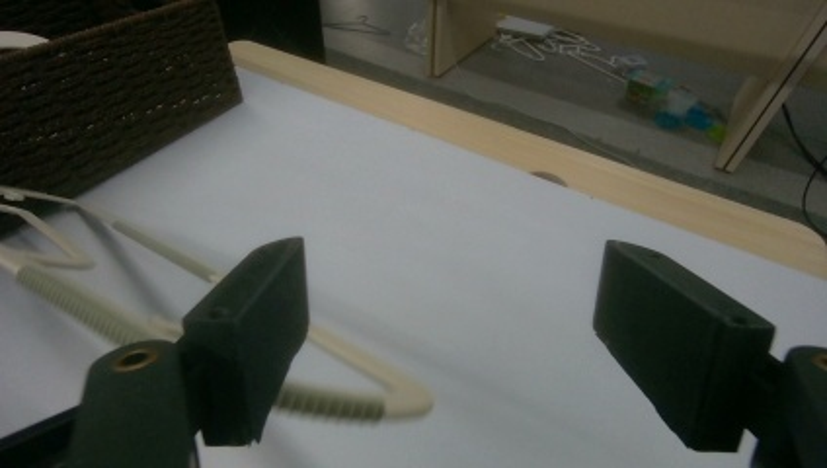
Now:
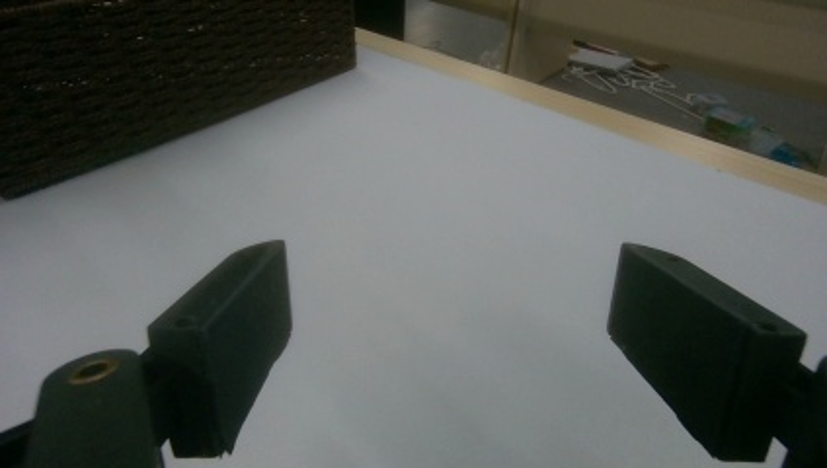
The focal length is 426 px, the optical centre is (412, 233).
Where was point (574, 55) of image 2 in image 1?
[501, 22]
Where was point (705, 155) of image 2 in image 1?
[587, 171]
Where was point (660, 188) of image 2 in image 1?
[535, 224]
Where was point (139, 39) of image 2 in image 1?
out of view
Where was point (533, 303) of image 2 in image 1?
[402, 376]
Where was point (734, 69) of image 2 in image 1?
[646, 37]
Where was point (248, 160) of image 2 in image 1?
[122, 236]
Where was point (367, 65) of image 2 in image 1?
[255, 97]
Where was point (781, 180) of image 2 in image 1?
[651, 195]
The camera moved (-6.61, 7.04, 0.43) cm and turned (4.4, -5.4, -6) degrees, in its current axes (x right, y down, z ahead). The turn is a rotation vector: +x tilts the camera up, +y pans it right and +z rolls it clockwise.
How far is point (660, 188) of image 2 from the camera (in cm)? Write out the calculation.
In image 1: (535, 224)
Lens distortion: small
With the camera's turn undone = (535, 224) rotated by (-4.4, 5.4, 6) degrees = (579, 272)
Disparity in y = 272 - 188 = 84 px
Pixels from centre = 272 - 233 = 39 px
Depth = (focal length * move down - pixels from centre * move ahead) / disparity = (426 * 7.04 - 39 * 0.43) / 84 = (2999.04 - 16.77) / 84 = 2982.27 / 84 = 35.5 cm
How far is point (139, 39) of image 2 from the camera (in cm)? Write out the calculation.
In image 1: out of view, so can't triangulate
Depth ~ 34.1 cm
